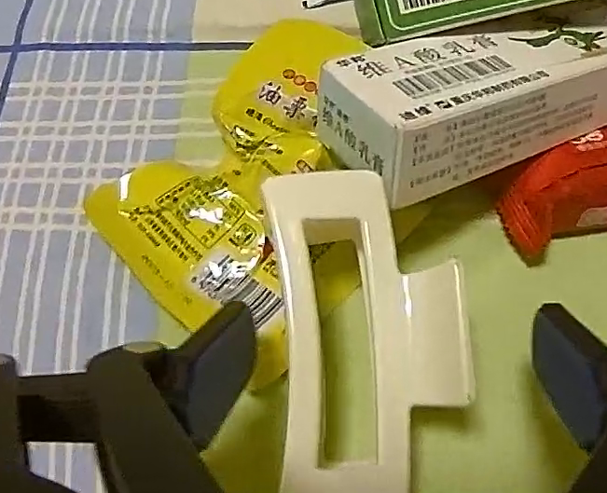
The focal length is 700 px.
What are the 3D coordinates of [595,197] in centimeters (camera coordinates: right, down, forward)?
(9.0, -1.4, 20.1)

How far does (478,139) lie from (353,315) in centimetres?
6.3

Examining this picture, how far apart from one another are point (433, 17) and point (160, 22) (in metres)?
0.11

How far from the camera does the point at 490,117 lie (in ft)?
0.59

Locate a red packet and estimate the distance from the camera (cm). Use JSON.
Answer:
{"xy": [587, 190], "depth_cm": 20.0}

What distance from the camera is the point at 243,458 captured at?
0.19 m

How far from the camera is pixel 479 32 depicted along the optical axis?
0.679ft

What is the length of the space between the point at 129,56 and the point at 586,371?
0.664 feet

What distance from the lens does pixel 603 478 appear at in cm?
6.8

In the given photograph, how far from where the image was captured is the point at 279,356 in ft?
0.63

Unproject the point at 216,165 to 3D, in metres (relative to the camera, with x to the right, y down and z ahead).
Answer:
(-0.029, -0.026, 0.229)

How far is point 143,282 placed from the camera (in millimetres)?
200

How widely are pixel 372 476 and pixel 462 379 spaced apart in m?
0.03

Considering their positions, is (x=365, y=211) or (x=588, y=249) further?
(x=588, y=249)

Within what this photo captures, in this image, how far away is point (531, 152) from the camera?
20.0cm

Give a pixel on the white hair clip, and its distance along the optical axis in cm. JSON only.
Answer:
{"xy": [340, 349], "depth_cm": 20.2}

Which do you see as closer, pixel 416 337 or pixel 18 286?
pixel 416 337

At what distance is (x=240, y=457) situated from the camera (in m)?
0.19
